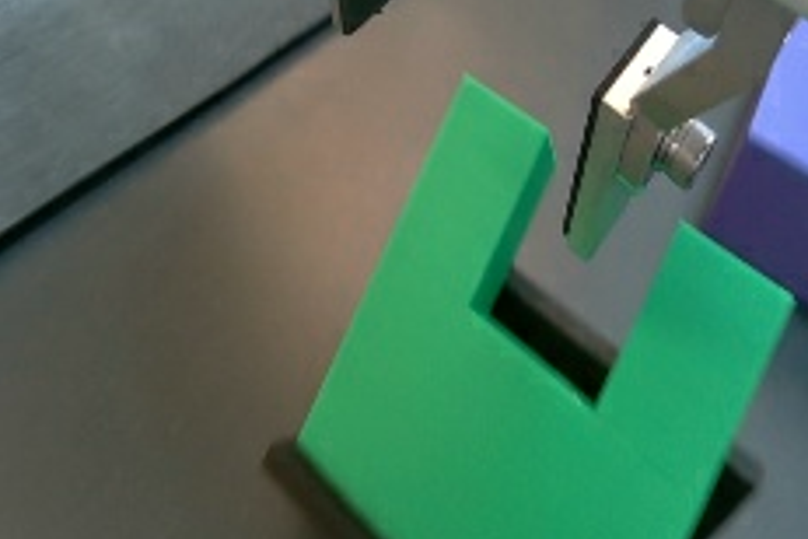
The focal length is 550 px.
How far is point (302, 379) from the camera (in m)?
0.212
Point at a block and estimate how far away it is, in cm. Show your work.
Position in the image: (547, 519)
Edges: (359, 313), (715, 478)
Span in pixels = √((715 − 359)² + (478 − 313)²) = 392 px
Actual span ≈ 10.1 cm
Distance from the camera = focal length × actual span ÷ span in pixels = 550 × 10.1 ÷ 392 = 14.2 cm
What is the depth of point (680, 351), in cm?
13.9
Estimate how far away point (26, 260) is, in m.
0.226
